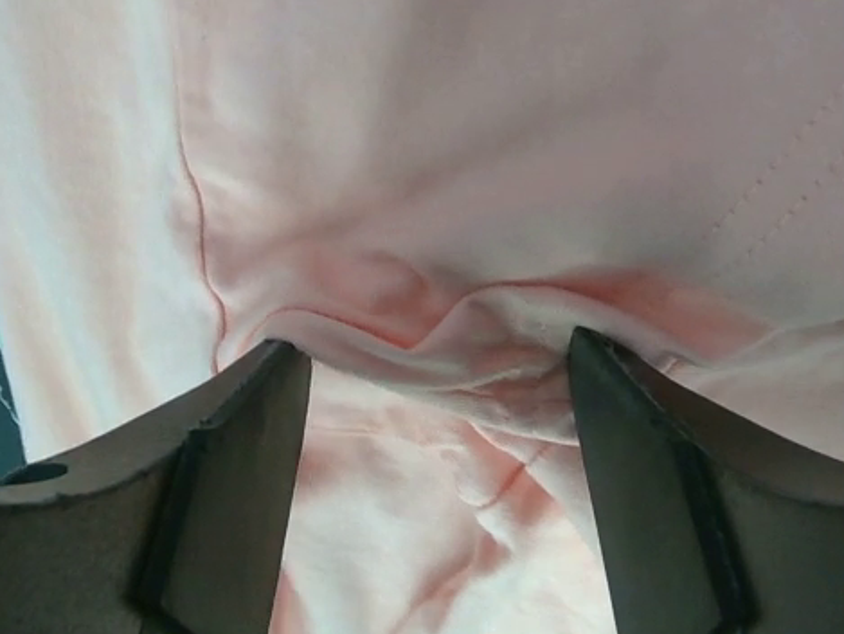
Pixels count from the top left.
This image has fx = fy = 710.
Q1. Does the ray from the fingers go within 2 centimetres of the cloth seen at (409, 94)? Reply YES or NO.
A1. NO.

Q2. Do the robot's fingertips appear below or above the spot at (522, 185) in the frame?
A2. Below.

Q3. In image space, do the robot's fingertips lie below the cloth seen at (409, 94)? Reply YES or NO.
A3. YES.

